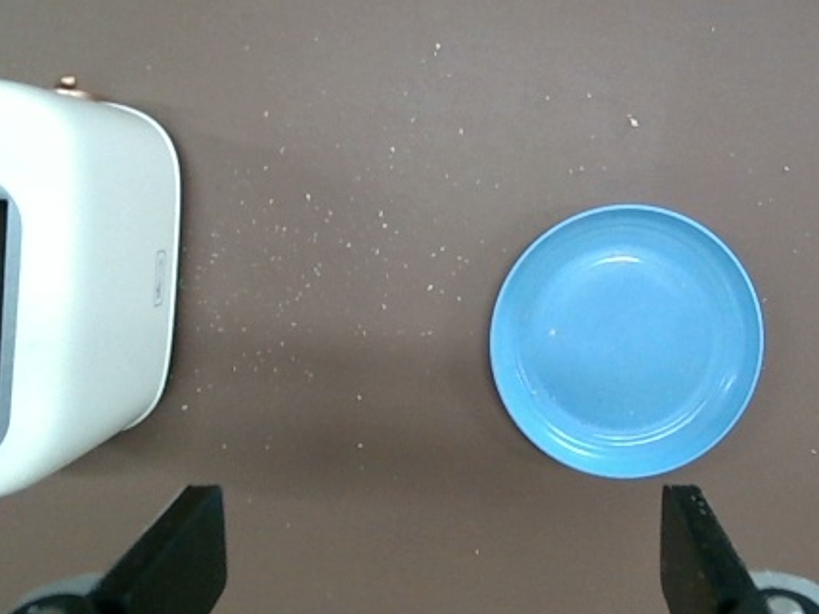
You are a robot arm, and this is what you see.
What's the spacing between the jaw tips and the blue plate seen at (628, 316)? Give it in cm. Answer in a sentence.
Answer:
The straight-line distance between the gripper tips and the blue plate is 39.9 cm.
How far left or right of the fingertips is the toaster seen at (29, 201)? Give it in cm. Answer in a sentence.
Answer:
For the fingers to line up with the toaster, the hand should shift 22.5 cm to the left.
how far ahead along the gripper direction is the toaster
Give it in cm. Answer in a sentence.
Answer:
The toaster lies ahead of the gripper tips, along the gripper axis, by 21.4 cm.
Estimate the vertical offset, in the end effector's frame, from the end-effector axis to the toaster. Give it in cm. Answer in a sentence.
Answer:
The gripper's vertical error to the toaster, expressed in its own frame, is 5.3 cm up.
